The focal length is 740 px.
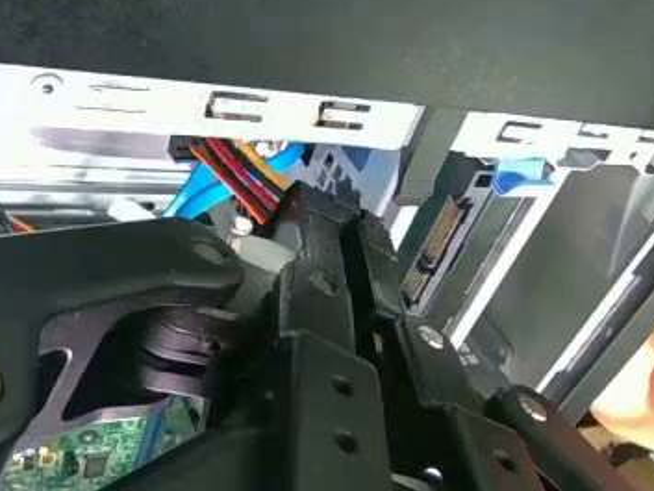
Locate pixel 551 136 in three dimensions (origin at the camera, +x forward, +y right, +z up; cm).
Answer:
(17.4, 5.2, 2.5)

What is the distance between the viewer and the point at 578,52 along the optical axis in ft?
0.505

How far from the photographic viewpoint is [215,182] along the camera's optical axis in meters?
0.270

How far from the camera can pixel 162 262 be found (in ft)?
0.346

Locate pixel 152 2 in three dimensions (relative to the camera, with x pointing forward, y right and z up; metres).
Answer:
(0.109, -0.026, 0.036)

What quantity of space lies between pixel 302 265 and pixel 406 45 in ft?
0.144

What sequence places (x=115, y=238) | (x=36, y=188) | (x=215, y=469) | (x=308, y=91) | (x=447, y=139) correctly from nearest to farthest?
(x=215, y=469), (x=115, y=238), (x=308, y=91), (x=447, y=139), (x=36, y=188)

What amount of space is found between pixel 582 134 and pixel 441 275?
2.35 inches

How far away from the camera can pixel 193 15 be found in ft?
0.371

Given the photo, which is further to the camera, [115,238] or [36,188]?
[36,188]

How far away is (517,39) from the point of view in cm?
14.5

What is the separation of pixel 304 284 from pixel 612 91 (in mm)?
88

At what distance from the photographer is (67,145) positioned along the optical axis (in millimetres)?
314

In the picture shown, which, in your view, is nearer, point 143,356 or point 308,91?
point 143,356

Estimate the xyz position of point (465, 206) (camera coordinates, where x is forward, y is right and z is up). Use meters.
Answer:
(0.204, 0.038, 0.010)

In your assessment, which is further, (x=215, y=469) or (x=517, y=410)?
(x=517, y=410)

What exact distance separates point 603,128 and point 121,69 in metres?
0.120

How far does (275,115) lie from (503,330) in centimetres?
19.7

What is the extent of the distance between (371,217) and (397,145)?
0.059 feet

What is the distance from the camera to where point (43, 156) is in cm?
31.2

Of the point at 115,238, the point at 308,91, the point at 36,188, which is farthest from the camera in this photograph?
the point at 36,188

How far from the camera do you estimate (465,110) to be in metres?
0.151

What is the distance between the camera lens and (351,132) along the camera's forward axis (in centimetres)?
14.8
